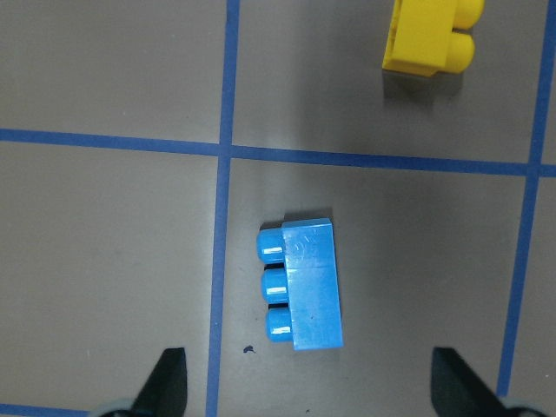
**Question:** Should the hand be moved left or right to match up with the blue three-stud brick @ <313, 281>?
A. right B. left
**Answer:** A

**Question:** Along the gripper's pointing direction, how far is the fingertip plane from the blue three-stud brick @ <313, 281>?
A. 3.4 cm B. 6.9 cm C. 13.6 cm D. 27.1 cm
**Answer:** C

